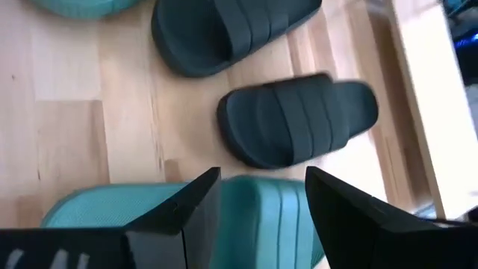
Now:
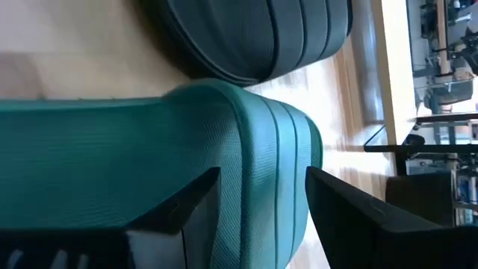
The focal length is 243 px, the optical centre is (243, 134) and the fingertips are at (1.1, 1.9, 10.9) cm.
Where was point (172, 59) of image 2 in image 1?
[237, 156]
